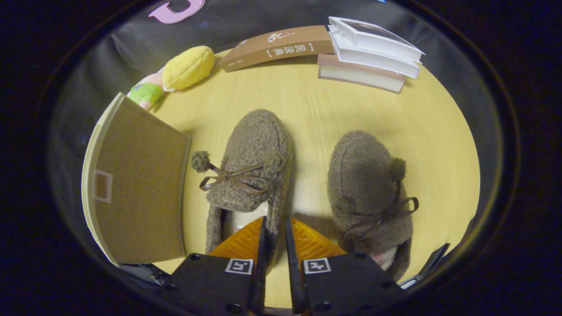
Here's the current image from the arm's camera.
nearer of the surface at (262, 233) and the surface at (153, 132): The surface at (262, 233)
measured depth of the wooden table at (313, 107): 232 millimetres
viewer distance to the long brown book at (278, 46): 234 millimetres
